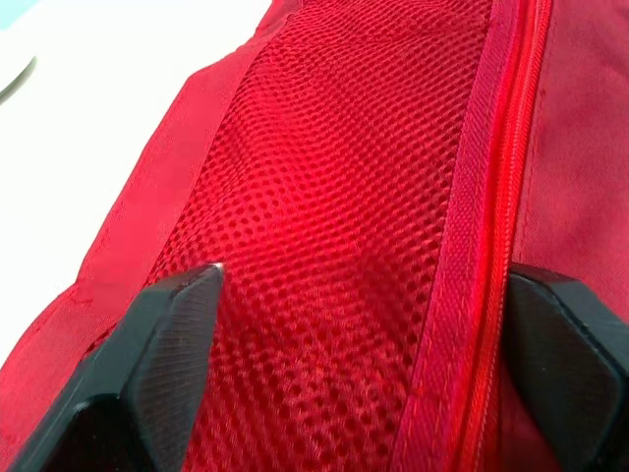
[request] Between point <129, 390> and point <514, 158>, what's closest to the camera?
[reply] point <129, 390>
[request] Can you tell how far point <346, 337> is from the camera in inches? A rough figure will do. Spell it out.
[reply] four inches
[request] the camera and point <182, 261> more than 8 inches apart?
[reply] no
